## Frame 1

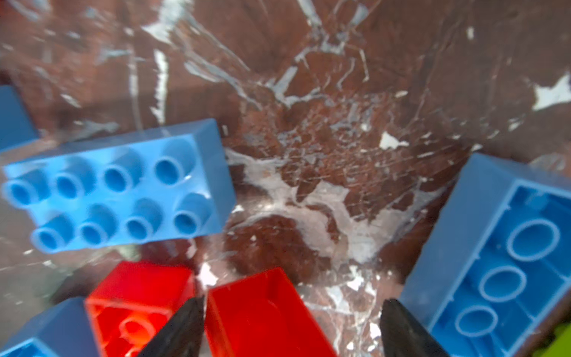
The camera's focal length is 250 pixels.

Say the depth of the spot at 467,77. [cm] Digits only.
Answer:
7.6
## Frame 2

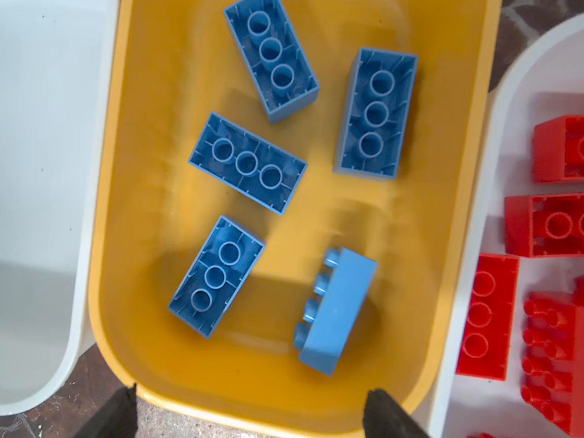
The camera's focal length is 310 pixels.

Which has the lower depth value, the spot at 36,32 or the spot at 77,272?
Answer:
spot at 77,272
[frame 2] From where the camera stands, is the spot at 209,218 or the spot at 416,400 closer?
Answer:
spot at 416,400
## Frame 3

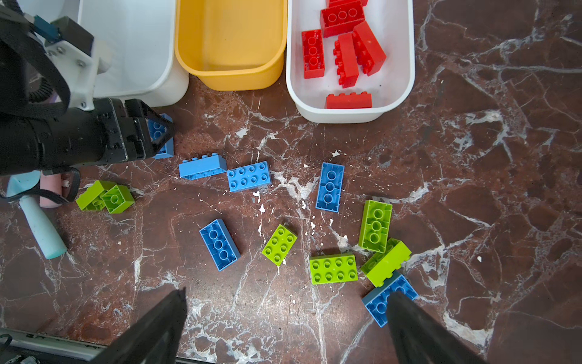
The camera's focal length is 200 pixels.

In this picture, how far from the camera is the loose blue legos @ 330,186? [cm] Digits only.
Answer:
30.4
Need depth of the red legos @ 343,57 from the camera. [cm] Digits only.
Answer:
30.3
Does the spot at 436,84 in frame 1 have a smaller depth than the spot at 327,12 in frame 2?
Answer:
yep
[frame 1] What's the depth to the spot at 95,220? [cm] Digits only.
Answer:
8.2
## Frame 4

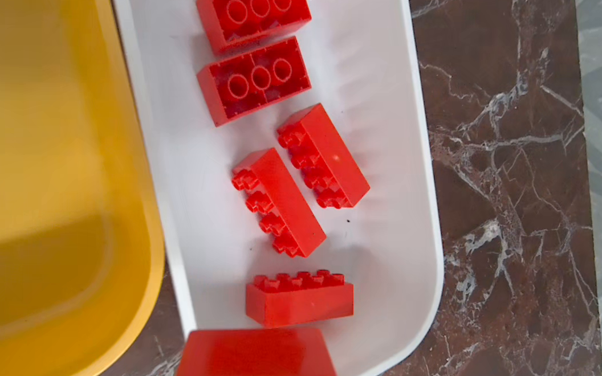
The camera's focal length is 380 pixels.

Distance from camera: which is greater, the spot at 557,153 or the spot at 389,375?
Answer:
spot at 557,153
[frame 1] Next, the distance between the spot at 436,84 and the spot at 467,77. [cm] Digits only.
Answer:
0.9
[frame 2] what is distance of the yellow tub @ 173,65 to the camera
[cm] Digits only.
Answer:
18.3
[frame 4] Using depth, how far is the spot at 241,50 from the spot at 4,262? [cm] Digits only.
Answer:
17.1
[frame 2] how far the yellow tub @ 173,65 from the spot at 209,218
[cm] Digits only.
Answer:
9.1
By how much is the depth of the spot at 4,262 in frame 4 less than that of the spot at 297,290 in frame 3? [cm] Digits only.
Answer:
13.2
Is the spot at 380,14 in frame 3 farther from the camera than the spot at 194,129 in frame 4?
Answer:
yep
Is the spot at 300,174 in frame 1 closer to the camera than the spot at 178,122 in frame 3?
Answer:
yep
